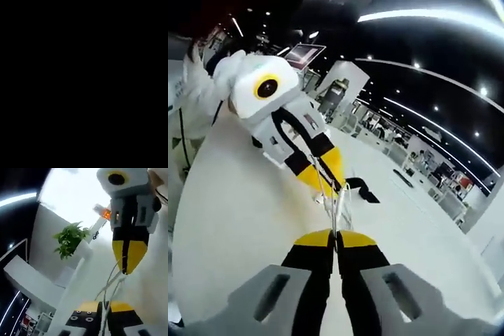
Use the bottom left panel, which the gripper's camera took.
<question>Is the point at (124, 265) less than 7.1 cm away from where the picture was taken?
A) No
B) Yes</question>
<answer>A) No</answer>
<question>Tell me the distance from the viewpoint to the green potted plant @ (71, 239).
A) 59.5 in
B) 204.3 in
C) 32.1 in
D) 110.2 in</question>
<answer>C) 32.1 in</answer>
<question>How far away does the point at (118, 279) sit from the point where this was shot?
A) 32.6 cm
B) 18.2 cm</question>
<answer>B) 18.2 cm</answer>
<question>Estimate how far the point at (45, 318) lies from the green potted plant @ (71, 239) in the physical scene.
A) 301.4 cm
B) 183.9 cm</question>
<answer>B) 183.9 cm</answer>
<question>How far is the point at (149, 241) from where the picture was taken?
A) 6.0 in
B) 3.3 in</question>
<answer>A) 6.0 in</answer>
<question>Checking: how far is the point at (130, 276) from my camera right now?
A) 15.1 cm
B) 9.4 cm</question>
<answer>A) 15.1 cm</answer>
